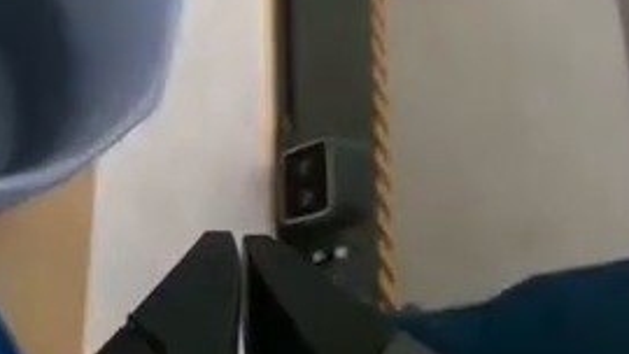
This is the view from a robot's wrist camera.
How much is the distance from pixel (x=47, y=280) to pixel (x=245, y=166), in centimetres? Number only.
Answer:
23.7
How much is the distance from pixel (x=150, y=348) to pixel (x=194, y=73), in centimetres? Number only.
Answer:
39.1
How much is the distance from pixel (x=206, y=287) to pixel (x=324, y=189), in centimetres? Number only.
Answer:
33.3
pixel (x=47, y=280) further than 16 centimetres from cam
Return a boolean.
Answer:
True
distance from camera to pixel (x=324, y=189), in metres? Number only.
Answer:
0.417
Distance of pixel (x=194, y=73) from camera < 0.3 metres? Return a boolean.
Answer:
False
